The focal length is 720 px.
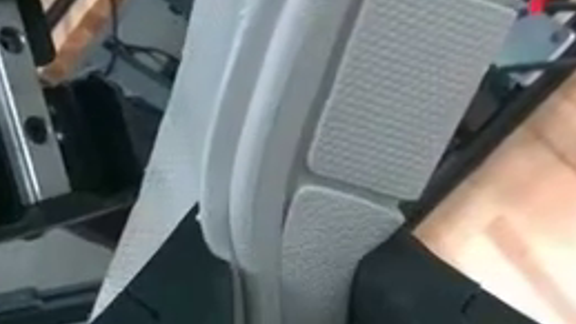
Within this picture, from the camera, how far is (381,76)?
3.18 inches

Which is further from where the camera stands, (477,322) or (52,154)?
(52,154)

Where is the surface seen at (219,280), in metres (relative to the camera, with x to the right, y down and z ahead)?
(-0.008, 0.013, 0.080)

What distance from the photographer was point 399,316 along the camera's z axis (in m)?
0.072

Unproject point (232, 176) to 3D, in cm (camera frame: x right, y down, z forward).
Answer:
(-0.7, 0.2, 8.5)

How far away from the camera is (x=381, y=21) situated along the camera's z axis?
0.079m

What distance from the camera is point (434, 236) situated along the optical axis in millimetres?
549

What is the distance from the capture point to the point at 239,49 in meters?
0.081

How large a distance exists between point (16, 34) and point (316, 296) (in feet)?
0.289

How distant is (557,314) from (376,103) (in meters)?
0.415

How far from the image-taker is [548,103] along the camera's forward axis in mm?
532

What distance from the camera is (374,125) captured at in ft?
0.272

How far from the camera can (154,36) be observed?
5.508 feet

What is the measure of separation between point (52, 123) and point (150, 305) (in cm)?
8.0

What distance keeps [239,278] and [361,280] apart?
0.014 meters

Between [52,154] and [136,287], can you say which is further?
[52,154]

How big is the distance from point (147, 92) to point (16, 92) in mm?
1504

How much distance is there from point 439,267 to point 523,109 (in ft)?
1.566

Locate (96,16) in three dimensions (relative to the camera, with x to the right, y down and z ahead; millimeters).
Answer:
(-402, -305, 1464)

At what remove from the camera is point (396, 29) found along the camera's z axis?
0.079 meters
